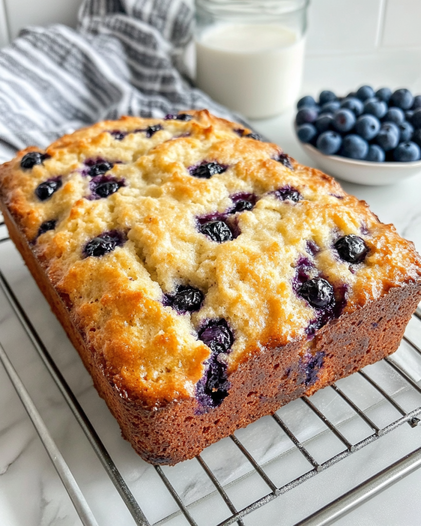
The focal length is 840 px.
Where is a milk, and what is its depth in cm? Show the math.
Position in the image: (250, 67)
Edges: (197, 56), (301, 77)
Size in the image = sqrt((301 - 197)**2 + (77 - 56)**2) = 106 px
Physical size ~ 7.6 cm
Depth = focal length * physical size / size in the image = 840 * 7.6 / 106 = 60.2 cm
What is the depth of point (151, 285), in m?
0.36
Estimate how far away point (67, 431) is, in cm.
37.7
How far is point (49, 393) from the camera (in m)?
0.39
